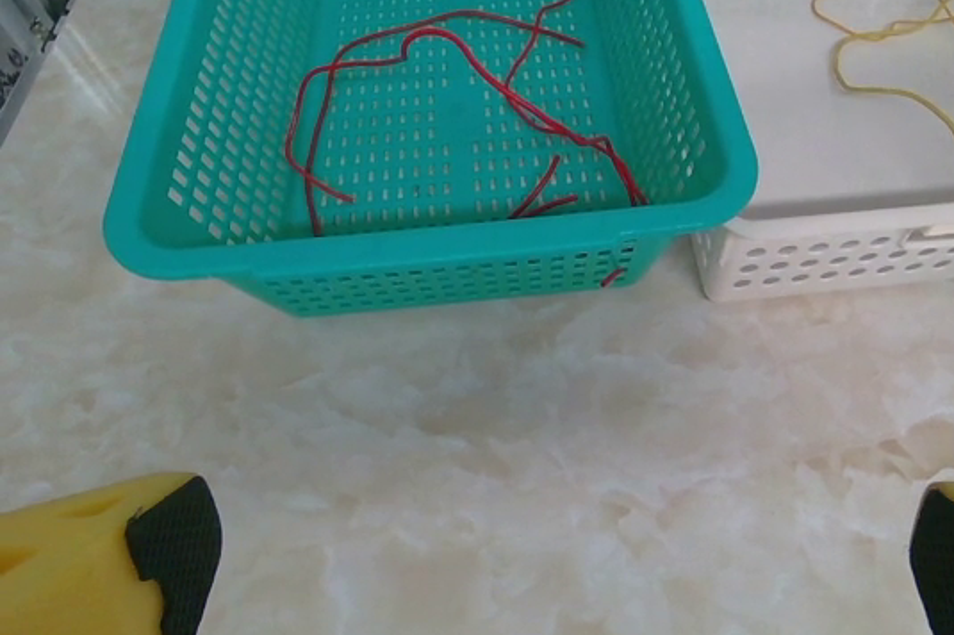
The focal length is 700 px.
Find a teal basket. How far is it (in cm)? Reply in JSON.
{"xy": [145, 207], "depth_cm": 27.8}
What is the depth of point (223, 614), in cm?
29.0
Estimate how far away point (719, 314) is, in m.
0.364
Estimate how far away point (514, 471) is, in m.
0.321
